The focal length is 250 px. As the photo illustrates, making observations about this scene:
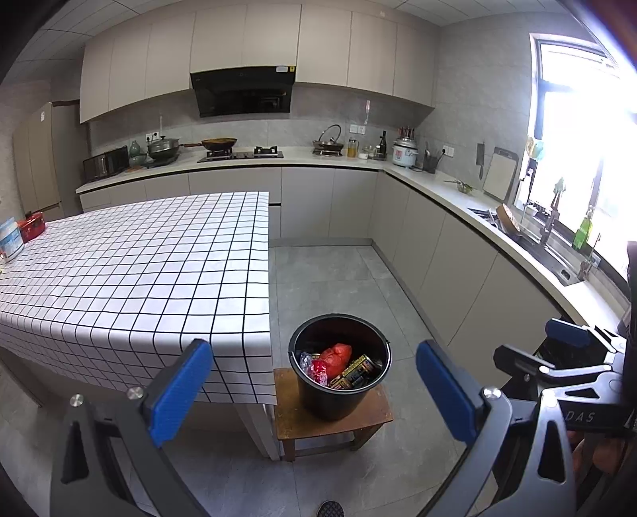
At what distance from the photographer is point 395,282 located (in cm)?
185.4

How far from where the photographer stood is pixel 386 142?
2.21 m

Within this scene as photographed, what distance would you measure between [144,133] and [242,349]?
8.599ft

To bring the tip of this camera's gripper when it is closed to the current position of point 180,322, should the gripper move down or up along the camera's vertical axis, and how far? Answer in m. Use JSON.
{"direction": "down", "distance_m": 0.040}

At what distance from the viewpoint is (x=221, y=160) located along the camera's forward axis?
5.475ft

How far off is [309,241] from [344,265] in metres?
0.41

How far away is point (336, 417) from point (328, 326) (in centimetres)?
25.9

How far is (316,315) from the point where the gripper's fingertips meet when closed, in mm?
1416

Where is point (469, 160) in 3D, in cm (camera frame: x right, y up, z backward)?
(124.9, 87.6, -147.9)

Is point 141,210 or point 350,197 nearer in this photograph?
point 141,210

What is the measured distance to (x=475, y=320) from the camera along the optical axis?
1004 millimetres

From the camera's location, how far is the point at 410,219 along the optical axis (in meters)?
1.56

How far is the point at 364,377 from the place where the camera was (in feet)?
1.79

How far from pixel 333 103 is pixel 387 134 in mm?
655

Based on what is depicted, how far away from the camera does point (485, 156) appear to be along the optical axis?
129.3cm

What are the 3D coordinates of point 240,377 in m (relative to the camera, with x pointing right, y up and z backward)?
(-0.107, -0.160, -0.334)

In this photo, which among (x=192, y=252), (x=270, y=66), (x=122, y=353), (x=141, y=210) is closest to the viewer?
(x=122, y=353)

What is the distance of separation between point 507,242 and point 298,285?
4.477 feet

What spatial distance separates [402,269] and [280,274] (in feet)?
3.05

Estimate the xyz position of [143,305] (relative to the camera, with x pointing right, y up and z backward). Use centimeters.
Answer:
(-27.6, -5.5, -33.1)

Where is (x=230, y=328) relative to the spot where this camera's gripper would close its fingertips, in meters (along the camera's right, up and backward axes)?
(-0.111, -0.044, -0.187)

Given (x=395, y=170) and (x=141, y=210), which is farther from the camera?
(x=395, y=170)

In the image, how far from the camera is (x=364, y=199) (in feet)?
6.60

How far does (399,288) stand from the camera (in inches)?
70.68

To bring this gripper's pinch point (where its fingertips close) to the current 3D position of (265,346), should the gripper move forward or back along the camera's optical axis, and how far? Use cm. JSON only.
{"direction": "forward", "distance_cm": 17.7}

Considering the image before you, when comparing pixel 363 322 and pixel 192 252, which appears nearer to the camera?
pixel 192 252

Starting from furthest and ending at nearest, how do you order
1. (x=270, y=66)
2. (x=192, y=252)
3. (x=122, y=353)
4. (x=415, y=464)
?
(x=270, y=66) > (x=415, y=464) > (x=192, y=252) > (x=122, y=353)
